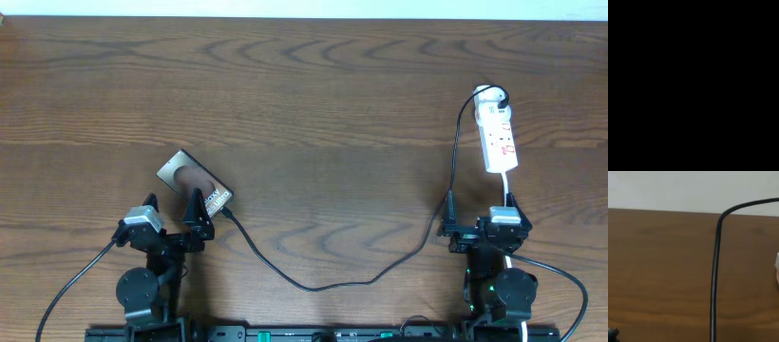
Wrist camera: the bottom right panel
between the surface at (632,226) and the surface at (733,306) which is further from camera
surface at (632,226)
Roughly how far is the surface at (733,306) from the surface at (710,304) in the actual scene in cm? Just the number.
3.0
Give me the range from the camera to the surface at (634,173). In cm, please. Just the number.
58.8
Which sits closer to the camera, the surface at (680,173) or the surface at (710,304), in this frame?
surface at (710,304)
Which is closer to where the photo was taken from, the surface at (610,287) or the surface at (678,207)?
surface at (610,287)
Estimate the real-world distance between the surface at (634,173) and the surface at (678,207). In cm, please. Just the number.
11.6
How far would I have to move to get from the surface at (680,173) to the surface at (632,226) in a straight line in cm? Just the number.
15.3
